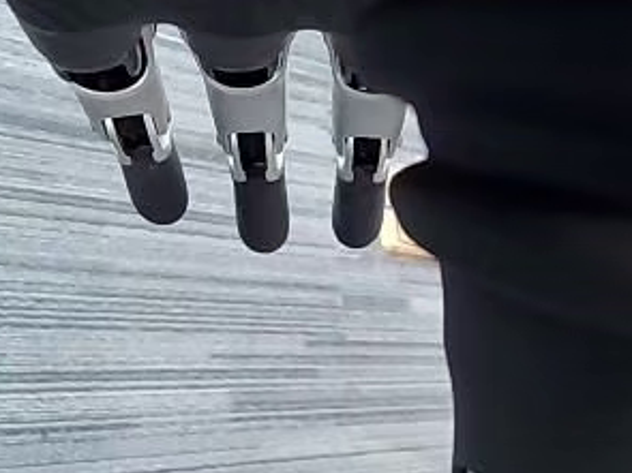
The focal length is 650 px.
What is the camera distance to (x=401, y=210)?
0.218 ft

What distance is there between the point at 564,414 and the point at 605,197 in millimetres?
20

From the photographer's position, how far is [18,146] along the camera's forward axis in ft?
2.14

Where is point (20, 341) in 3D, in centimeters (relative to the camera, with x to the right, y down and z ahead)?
(-26.3, 9.7, 60.3)

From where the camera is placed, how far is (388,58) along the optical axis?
0.06 metres

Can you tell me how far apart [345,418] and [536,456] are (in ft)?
2.26

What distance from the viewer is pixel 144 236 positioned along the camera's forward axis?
26.65 inches

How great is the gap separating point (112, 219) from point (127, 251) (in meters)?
0.03

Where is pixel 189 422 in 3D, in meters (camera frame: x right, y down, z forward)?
(-0.126, 0.188, 0.645)

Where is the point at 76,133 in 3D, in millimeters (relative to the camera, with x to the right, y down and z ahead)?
(-231, -96, 679)

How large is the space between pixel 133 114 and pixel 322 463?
612 millimetres

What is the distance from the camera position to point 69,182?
0.66m

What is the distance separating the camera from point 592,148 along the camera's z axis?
0.05 meters

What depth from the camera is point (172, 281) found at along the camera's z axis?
676mm

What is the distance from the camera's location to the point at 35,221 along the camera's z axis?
0.64 m

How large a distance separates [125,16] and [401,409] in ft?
2.35

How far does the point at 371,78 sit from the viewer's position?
0.225 ft

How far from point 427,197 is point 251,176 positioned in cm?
11.4
